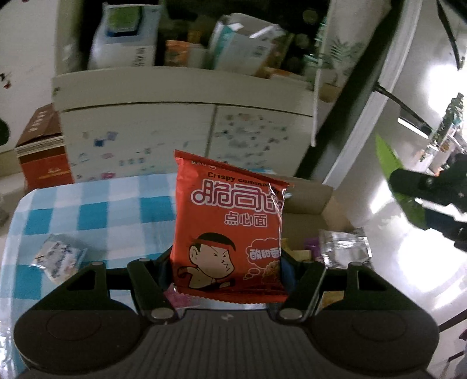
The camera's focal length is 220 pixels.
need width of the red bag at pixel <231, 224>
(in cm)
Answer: roughly 6.5 cm
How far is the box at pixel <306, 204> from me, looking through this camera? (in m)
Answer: 0.383 m or so.
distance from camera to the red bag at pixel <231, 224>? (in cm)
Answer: About 12.5 cm from the camera.
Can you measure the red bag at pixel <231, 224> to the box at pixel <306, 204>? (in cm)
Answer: 29.7 cm
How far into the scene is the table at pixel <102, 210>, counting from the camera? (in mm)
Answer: It's roughly 313 mm from the lens.
